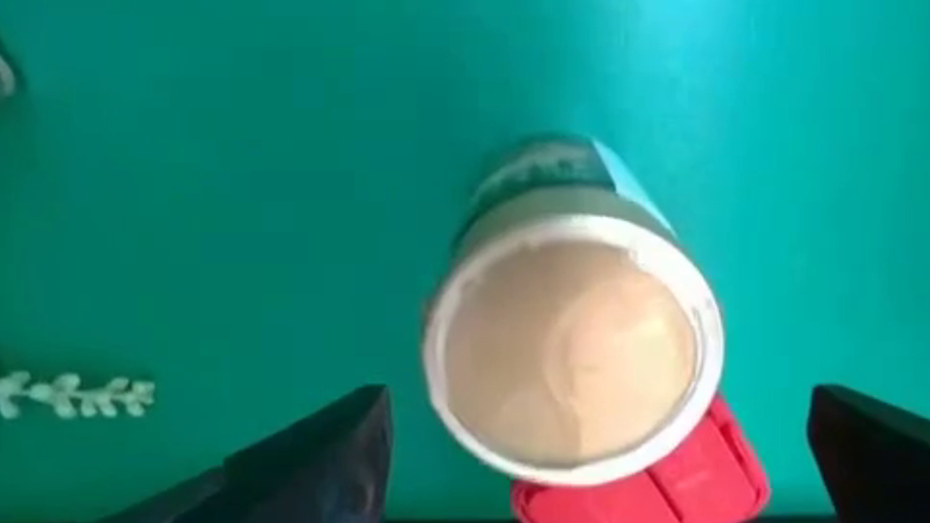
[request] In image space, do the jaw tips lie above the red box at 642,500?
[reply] Yes
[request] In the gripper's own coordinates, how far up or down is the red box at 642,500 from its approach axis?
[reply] 57 mm down
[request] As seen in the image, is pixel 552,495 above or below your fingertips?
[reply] Below
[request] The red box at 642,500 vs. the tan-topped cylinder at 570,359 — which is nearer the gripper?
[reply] The tan-topped cylinder
